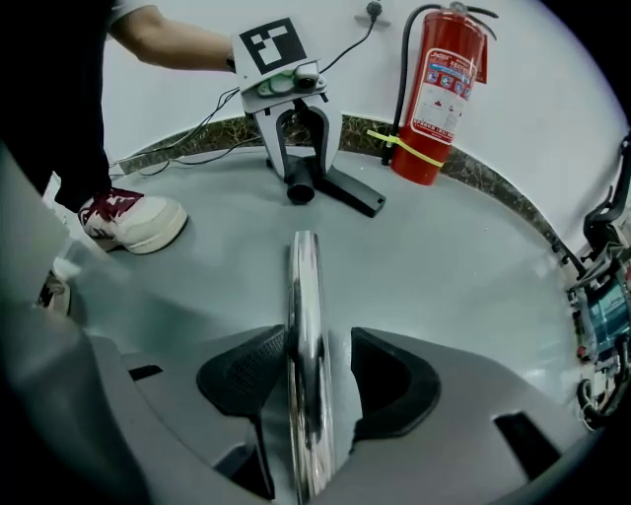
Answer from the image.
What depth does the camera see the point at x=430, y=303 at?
0.148 meters

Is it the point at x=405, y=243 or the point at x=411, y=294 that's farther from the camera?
the point at x=405, y=243

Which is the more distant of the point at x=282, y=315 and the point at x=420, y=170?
the point at x=420, y=170

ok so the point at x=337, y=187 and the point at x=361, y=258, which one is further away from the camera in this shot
the point at x=337, y=187

